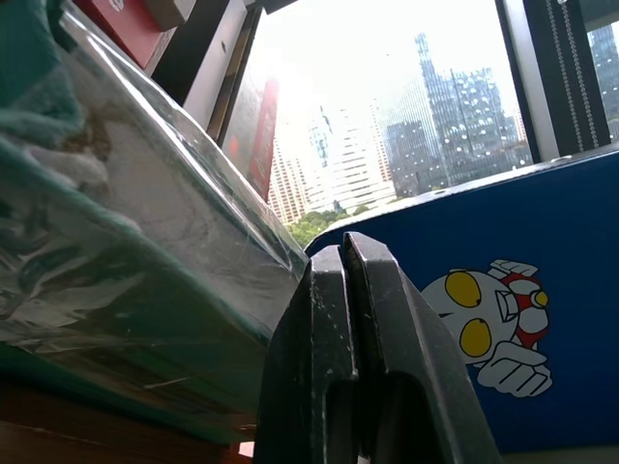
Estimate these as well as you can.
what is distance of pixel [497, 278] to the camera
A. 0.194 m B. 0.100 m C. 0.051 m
A.
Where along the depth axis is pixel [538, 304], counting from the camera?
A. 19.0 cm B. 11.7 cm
A.
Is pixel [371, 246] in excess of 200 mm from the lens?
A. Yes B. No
B.
